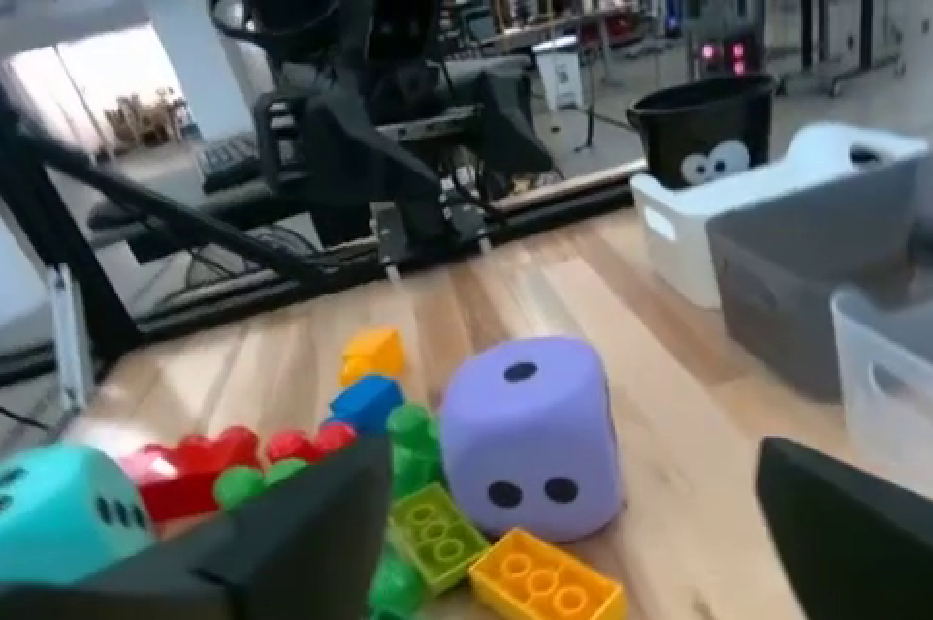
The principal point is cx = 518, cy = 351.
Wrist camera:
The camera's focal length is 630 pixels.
how far away is the purple die from the gripper's fingertips in x, y and z? use cm and camera axes x forward, y right, z down, measuring from the fingertips.
Answer: (17.4, -0.7, 2.0)
